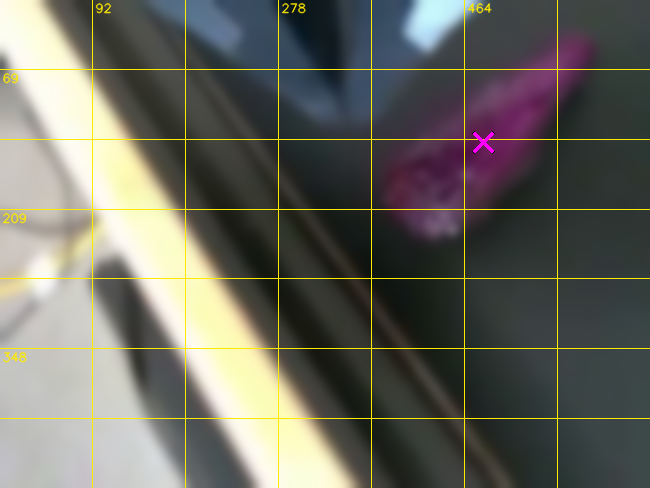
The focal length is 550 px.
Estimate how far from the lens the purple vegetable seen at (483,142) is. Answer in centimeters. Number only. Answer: 12.6
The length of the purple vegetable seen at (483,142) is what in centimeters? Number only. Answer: 5.8
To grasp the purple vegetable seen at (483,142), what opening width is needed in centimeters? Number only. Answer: 2.2
